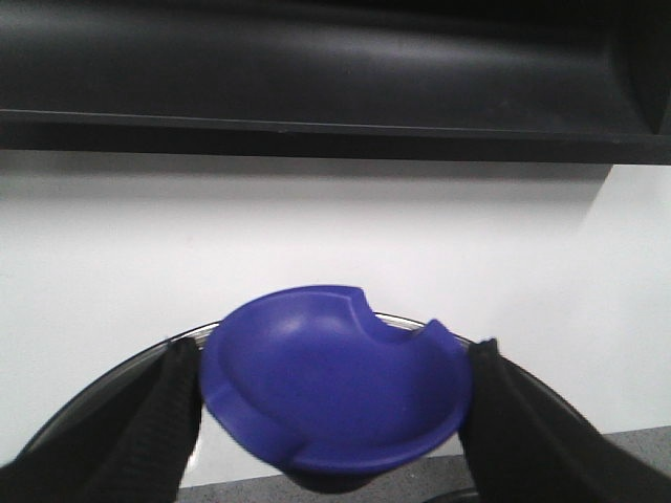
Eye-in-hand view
Q1. Report the depth value at the blue knob at x=336, y=393. Reply in plain English.
A1. The camera is separated from the blue knob at x=336, y=393 by 4.7 inches.

Q2. Based on this photo, what's the distance between pixel x=80, y=195 and the blue knob at x=336, y=393? Reply in plain English.
A2. The 3D distance between pixel x=80, y=195 and the blue knob at x=336, y=393 comes to 12.5 inches.

Q3. Let me know the depth of pixel x=581, y=400. Reply in plain English.
A3. The range from the camera to pixel x=581, y=400 is 20.9 inches.

Q4. Camera-to-pixel x=16, y=59 range? Reply in plain English.
A4. The camera is separated from pixel x=16, y=59 by 12.7 inches.

Q5. Give me the depth of pixel x=461, y=84. Reply in plain English.
A5. Pixel x=461, y=84 has a depth from the camera of 15.0 inches.

Q6. Of the two, pixel x=607, y=217 and pixel x=423, y=415, which is closest to the camera? Reply in plain English.
A6. Weighing pixel x=607, y=217 against pixel x=423, y=415 for camera distance, the nearer is pixel x=423, y=415.

